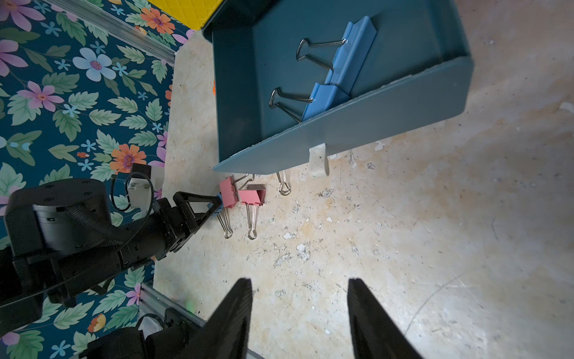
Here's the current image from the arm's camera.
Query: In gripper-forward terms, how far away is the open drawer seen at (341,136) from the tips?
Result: 7.6cm
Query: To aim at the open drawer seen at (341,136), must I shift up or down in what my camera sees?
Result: Up
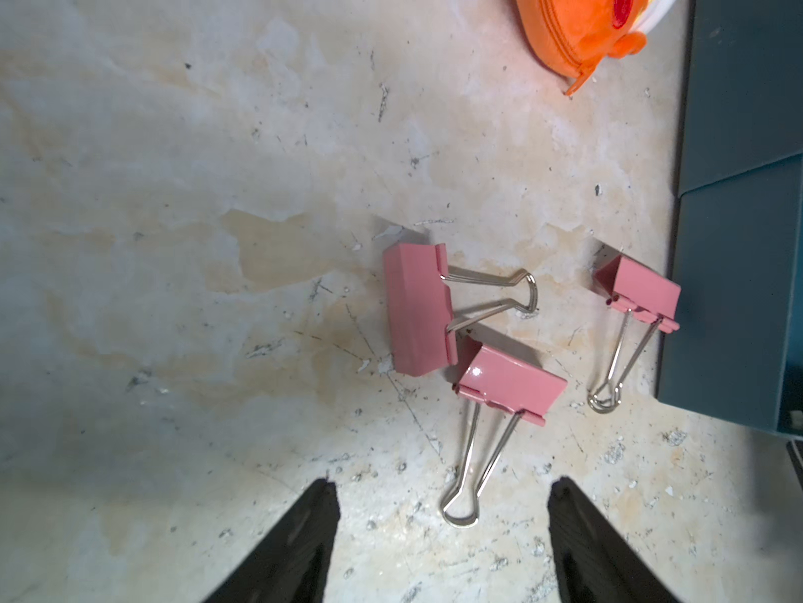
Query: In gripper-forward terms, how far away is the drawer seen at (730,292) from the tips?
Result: 10.5cm
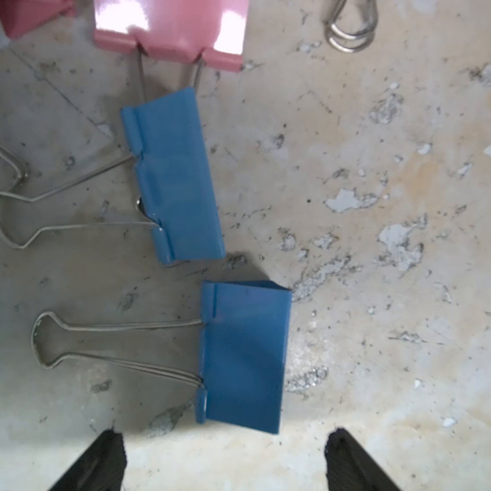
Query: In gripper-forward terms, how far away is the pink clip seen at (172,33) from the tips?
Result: 6.3cm
